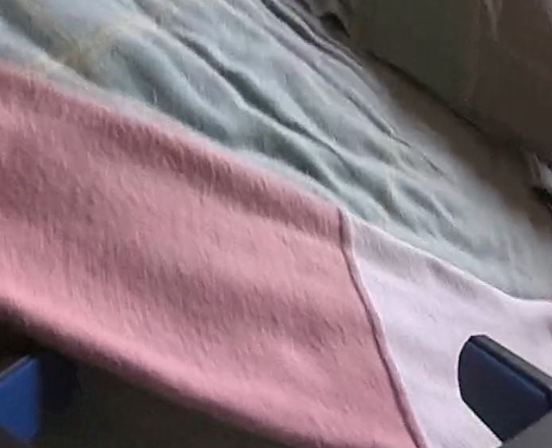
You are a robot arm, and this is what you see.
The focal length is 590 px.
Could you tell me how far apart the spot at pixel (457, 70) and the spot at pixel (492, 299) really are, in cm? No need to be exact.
27 cm

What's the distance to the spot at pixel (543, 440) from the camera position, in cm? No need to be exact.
7 cm

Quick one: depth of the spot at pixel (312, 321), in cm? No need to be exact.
20 cm

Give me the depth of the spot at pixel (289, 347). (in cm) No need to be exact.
18 cm

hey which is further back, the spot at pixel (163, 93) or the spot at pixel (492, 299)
the spot at pixel (492, 299)

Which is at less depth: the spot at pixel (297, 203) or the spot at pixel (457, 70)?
the spot at pixel (297, 203)

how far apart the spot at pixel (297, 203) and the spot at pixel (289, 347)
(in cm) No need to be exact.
7 cm

